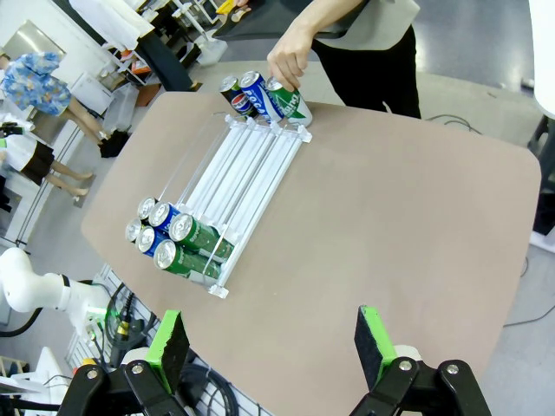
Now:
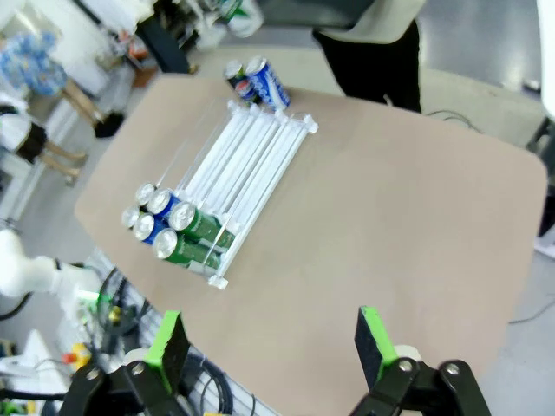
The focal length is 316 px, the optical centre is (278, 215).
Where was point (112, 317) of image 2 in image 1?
[120, 332]
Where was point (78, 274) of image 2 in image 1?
[87, 290]
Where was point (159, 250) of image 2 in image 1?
[159, 260]
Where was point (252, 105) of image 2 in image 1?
[248, 118]
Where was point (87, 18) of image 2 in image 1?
[88, 36]
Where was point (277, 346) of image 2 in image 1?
[277, 352]
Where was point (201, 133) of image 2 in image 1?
[200, 147]
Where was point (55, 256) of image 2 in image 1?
[63, 273]
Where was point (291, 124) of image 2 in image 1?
[285, 135]
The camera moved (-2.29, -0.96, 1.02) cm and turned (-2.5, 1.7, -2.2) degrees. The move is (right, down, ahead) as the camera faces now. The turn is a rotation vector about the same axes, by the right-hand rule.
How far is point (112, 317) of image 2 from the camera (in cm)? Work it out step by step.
Same point in image 1: (120, 332)
Lens distortion: too large to triangulate
Depth by eye: about 82.6 cm
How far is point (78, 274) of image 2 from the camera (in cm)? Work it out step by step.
Same point in image 1: (87, 290)
Lens distortion: too large to triangulate
Depth by eye: about 85.9 cm
